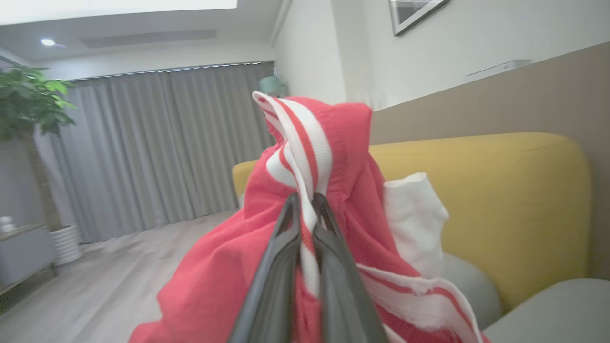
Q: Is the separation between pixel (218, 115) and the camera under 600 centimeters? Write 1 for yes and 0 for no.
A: 1
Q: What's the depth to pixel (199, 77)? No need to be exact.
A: 325 centimeters
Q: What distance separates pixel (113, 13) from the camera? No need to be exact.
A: 225 centimeters
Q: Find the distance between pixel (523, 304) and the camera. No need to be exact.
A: 48 centimeters
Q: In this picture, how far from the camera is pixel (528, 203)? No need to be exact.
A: 56 centimeters
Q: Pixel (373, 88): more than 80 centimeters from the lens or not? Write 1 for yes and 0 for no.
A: 1
